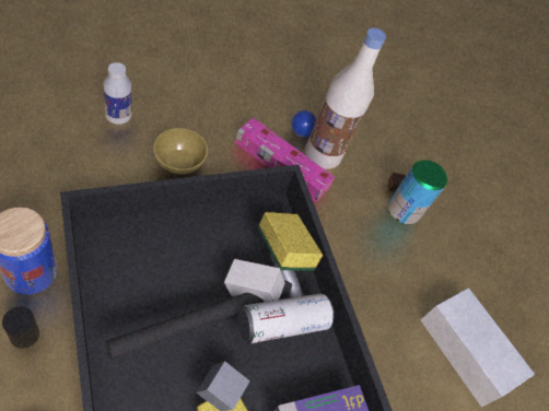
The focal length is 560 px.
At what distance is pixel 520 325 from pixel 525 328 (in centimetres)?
1.0

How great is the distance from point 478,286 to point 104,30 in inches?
35.84

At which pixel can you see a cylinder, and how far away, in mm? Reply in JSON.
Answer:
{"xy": [21, 327], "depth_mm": 755}

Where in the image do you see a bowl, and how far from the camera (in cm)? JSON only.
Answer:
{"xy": [180, 150], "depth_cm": 103.9}

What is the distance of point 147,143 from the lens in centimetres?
103.6

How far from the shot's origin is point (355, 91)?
928 millimetres

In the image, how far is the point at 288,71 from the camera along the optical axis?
48.10 inches

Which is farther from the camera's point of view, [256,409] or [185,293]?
[185,293]

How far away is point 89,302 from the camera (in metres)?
0.847

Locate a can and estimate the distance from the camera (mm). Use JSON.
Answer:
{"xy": [284, 318], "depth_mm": 784}

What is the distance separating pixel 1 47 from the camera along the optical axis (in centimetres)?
109.1

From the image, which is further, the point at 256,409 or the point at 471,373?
the point at 471,373

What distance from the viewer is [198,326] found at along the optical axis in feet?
2.550

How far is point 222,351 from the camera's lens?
2.787 ft

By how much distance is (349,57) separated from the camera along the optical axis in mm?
1290

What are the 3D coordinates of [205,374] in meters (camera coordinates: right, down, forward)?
(-0.102, 0.249, 0.825)

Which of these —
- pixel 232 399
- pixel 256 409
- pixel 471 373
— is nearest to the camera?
pixel 232 399

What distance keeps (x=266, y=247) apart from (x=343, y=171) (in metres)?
0.246

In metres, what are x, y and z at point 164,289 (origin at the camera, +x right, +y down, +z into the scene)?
(-0.174, 0.132, 0.884)

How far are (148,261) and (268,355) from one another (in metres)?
0.244

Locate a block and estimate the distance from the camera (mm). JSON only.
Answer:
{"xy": [223, 387], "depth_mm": 733}
